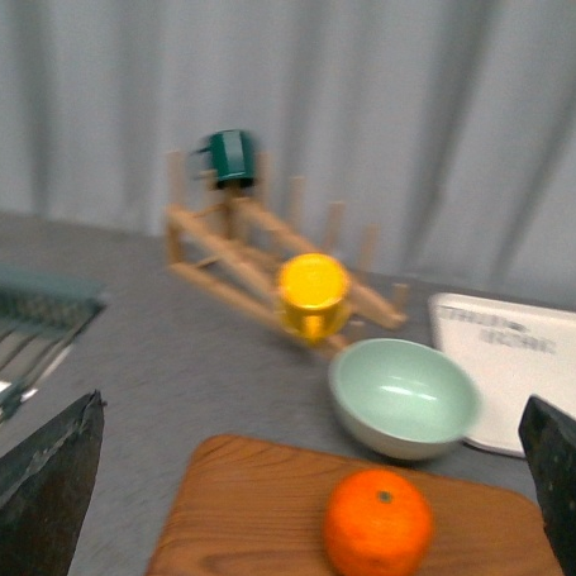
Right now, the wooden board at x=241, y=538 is 13 inches from the gripper tips.
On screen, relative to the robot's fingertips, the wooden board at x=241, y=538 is lower.
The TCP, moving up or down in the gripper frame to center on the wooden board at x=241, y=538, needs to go 11 inches down.
